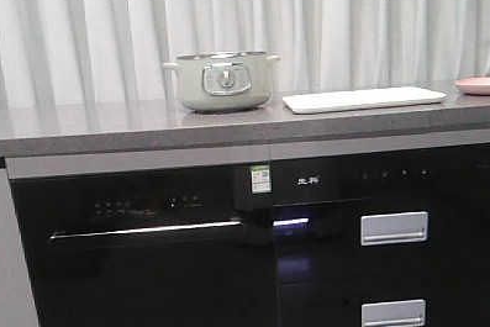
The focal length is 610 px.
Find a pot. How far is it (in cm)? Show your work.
Location: (226, 80)
Endpoints: (178, 82), (270, 82)
Apparent size = 270 - 178 = 92 px
Physical size ≈ 23.3 cm
Depth = focal length * physical size / apparent size = 610 * 23.3 / 92 = 154.5 cm
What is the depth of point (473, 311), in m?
1.574
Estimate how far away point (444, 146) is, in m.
1.414
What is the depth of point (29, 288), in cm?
144.5
